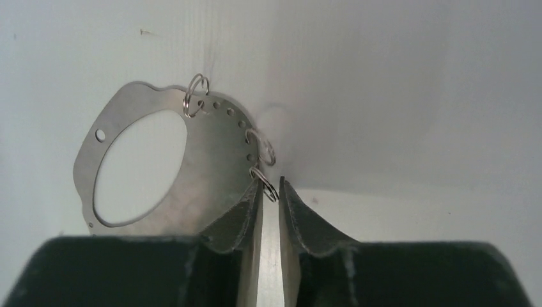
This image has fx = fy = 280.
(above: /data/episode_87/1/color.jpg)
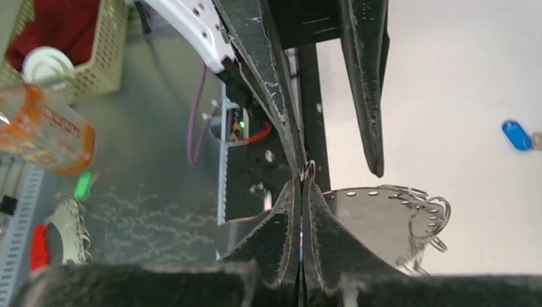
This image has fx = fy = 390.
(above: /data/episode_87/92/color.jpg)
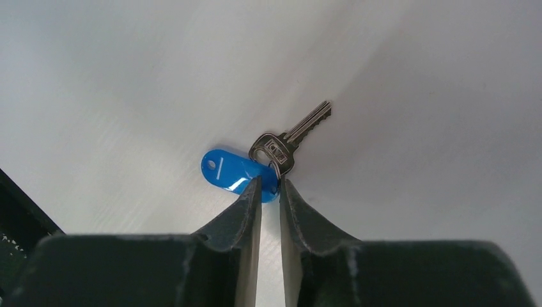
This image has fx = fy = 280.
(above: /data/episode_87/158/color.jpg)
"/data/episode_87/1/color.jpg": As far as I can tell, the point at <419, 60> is 12 centimeters from the camera.
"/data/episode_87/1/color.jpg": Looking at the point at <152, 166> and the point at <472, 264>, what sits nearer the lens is the point at <472, 264>.
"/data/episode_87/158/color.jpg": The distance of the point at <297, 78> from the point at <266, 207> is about 7 centimeters.
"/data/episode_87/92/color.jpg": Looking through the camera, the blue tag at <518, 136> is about 48 centimeters away.
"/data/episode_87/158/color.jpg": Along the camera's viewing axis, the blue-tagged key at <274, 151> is 15 centimeters out.
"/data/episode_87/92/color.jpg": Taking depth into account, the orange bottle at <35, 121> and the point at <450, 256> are 59 centimeters apart.
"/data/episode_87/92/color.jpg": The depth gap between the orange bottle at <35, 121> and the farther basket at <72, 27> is 21 centimeters.
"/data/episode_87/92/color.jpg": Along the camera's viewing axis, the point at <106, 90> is 75 centimeters out.
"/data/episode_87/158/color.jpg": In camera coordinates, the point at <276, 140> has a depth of 15 centimeters.
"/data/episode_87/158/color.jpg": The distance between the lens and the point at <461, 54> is 13 centimeters.
